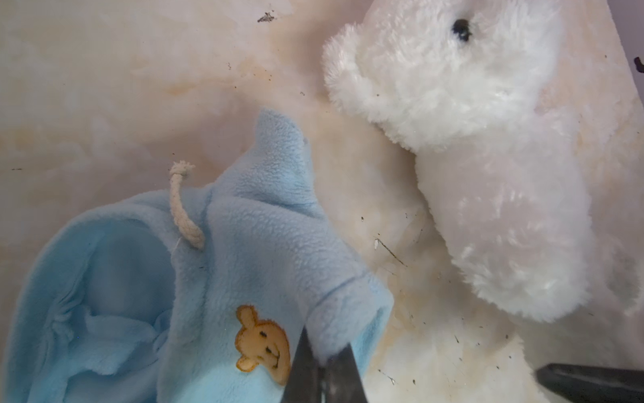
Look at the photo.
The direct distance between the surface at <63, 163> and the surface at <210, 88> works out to 8.8 cm.
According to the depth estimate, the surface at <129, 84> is 15.7 cm from the camera.
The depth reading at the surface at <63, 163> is 14.3 cm.
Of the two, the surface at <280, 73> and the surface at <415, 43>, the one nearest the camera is the surface at <415, 43>.
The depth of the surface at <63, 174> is 14.3 cm.
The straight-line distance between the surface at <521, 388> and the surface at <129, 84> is 37.8 cm.
